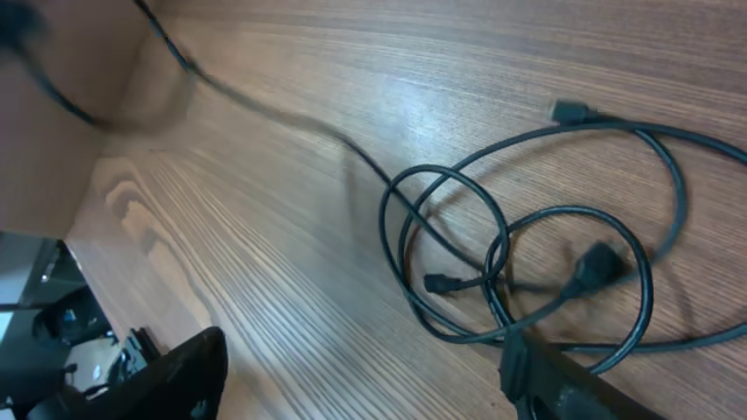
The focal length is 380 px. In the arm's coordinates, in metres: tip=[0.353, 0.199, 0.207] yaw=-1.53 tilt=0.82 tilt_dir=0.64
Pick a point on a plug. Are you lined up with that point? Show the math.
Plug: pixel (600, 264)
Where the gripper would land, going straight down: (525, 313)
Offset right in the image ≈ 0.050 m
Offset up in the image ≈ 0.034 m
Image right, in the arm's axes = (cos(yaw), sin(yaw)) = (cos(-1.53), sin(-1.53)) = (0.041, -0.999)
Image up, in the arm's axes = (-sin(yaw), cos(yaw)) = (0.999, 0.041)
Move = offset right * image right + offset up * image up = 0.050 * (0.041, -0.999) + 0.034 * (0.999, 0.041) = (0.036, -0.049) m
Target = tip + move = (0.353, 0.199) + (0.036, -0.049) = (0.389, 0.150) m
Length of the move = sqrt(0.036^2 + (-0.049)^2) = 0.061 m
Lined up (within 0.02 m)? 0.061 >= 0.02, so no
